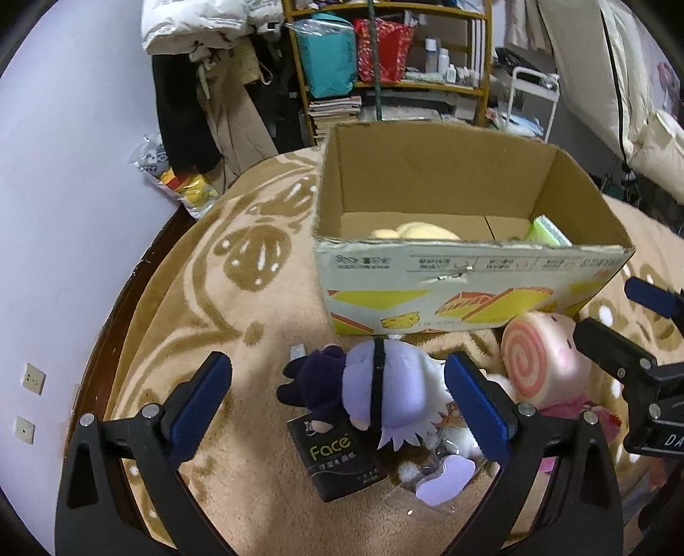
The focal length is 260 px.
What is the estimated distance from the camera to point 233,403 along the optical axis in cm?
18.9

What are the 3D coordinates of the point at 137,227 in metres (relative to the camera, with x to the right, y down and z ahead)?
(-0.800, -0.207, 0.812)

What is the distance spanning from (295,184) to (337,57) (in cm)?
65.1

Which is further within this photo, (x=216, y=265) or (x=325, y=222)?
(x=216, y=265)

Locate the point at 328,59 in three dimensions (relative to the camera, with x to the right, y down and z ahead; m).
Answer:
(-0.032, -0.718, 0.639)

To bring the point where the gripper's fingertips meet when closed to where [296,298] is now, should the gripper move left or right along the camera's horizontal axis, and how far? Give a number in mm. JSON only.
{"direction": "left", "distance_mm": 39}

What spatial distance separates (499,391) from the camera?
0.241ft

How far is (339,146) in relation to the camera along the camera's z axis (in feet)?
0.701

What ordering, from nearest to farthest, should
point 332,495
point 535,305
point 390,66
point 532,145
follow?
point 332,495
point 535,305
point 532,145
point 390,66

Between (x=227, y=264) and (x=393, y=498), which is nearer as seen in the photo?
(x=393, y=498)

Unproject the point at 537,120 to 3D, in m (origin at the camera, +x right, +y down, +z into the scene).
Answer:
(0.796, -0.634, 0.682)

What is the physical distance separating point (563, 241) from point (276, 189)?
1.222 ft

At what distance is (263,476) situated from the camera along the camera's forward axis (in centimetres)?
15.0

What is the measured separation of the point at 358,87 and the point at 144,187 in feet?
2.967

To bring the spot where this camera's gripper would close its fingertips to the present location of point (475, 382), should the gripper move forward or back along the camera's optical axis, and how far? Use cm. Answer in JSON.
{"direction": "back", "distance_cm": 4.9}

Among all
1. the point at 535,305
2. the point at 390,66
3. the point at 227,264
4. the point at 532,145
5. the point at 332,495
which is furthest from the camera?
the point at 390,66

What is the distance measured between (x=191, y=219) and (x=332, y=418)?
3.976 feet

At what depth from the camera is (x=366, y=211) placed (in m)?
0.279

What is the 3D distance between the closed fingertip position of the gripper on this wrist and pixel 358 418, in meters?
0.050

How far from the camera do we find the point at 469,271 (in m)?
0.129

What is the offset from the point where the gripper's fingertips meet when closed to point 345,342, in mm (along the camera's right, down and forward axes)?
(6, 16, 77)

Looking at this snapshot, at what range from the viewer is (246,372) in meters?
0.206

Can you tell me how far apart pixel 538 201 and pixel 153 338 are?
1.572 feet

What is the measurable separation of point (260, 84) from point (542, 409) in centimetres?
113.5

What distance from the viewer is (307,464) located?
0.460 feet

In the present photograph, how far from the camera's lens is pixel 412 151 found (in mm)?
215

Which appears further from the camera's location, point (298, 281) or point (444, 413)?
point (298, 281)
